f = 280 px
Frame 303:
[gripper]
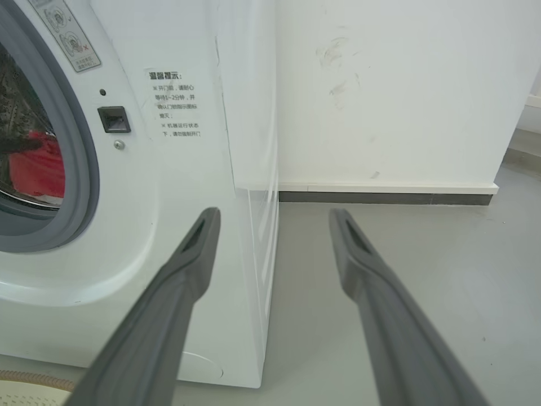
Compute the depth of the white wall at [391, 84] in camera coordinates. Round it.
71 centimetres

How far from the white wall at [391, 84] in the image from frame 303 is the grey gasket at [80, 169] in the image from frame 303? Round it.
73 centimetres

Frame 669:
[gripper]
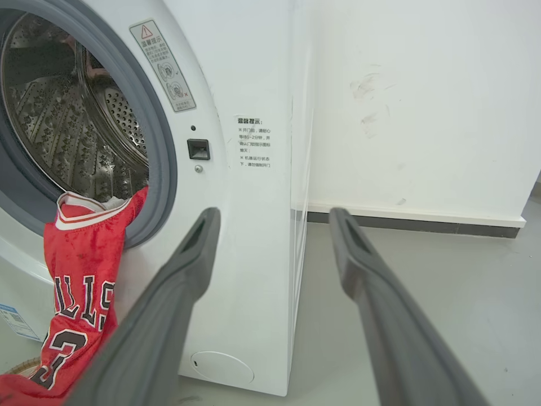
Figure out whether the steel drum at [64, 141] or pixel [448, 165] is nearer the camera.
the steel drum at [64, 141]

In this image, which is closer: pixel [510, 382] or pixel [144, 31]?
pixel [144, 31]

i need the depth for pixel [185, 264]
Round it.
8 centimetres

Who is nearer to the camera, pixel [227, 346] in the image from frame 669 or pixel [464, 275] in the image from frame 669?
pixel [227, 346] in the image from frame 669

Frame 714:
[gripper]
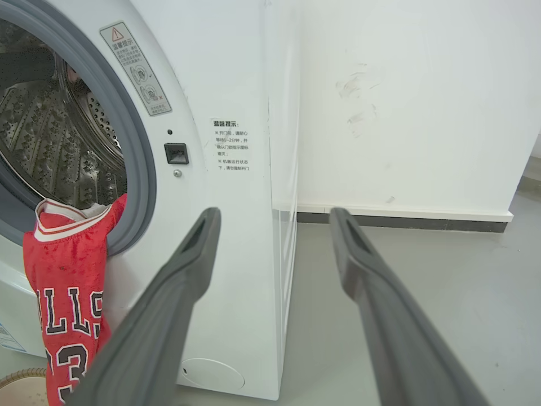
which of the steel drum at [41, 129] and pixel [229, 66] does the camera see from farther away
the steel drum at [41, 129]

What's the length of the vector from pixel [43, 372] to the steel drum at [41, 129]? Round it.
50 centimetres

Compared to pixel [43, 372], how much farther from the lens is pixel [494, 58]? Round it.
26 centimetres

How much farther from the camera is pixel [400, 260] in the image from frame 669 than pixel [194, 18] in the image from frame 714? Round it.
63 centimetres

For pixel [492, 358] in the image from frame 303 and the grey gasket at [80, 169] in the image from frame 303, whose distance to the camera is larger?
pixel [492, 358] in the image from frame 303

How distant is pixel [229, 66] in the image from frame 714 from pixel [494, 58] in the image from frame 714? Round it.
78 centimetres

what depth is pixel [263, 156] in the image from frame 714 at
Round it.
25 centimetres

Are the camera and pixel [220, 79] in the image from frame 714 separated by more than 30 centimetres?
no

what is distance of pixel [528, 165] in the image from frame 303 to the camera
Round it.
108 centimetres

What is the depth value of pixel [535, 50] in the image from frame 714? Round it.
64 centimetres

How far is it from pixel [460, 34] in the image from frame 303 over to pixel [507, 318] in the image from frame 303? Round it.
65 centimetres

